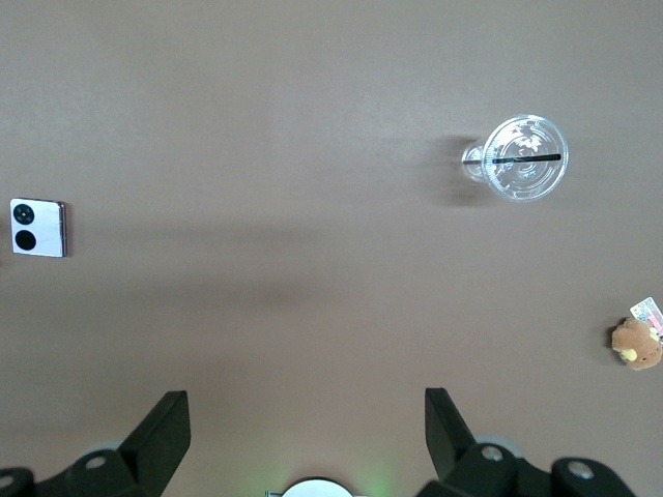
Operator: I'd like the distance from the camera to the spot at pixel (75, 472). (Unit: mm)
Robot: 100 millimetres or so.
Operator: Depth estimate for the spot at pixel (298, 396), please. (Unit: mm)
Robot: It's roughly 665 millimetres from the lens.
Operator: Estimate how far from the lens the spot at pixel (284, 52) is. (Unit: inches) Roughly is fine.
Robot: About 22 inches.
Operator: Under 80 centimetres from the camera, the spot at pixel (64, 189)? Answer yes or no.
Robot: Yes
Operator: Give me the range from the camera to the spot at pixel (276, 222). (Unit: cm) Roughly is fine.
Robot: It's roughly 61 centimetres from the lens.
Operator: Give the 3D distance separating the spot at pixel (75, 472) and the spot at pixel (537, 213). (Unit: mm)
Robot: About 629 millimetres, straight-line.
